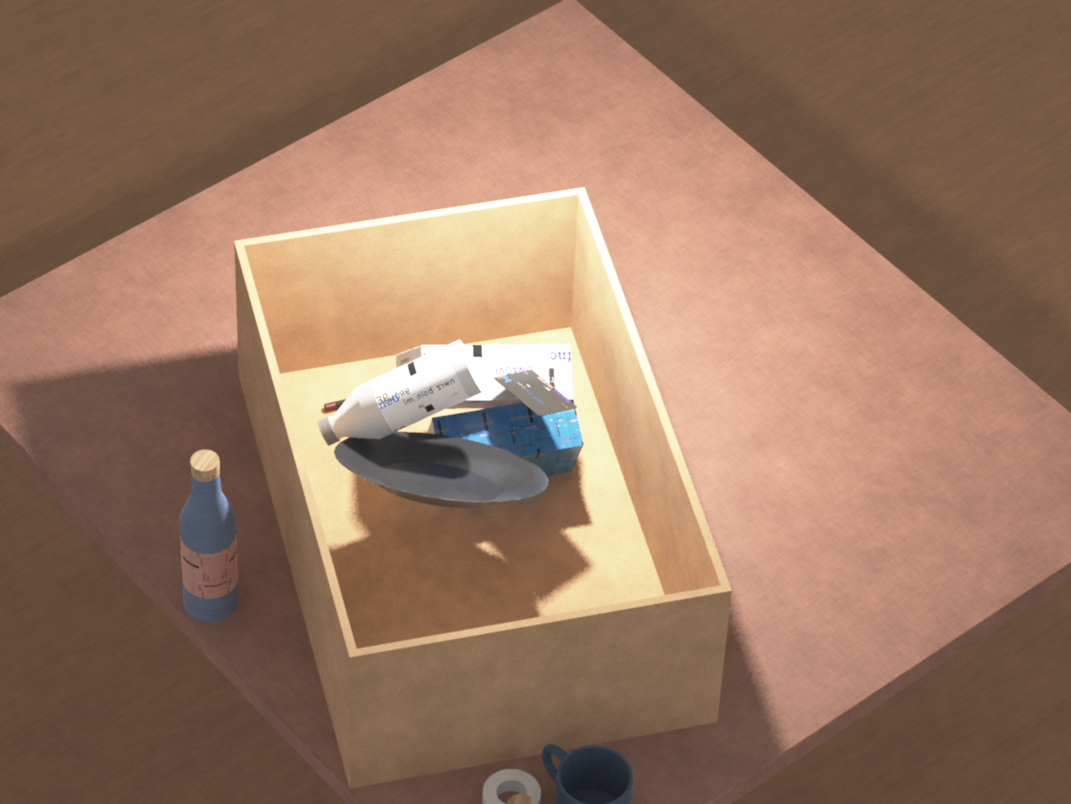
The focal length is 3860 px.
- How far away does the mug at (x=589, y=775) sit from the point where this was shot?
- 403 cm.
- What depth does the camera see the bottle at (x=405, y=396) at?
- 414 cm.
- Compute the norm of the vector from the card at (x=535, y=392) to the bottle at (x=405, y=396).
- 16 cm.
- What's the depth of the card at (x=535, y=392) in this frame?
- 421 cm.
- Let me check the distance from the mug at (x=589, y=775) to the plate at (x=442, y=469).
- 38 cm.
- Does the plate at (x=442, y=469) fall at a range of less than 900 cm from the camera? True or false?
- True.
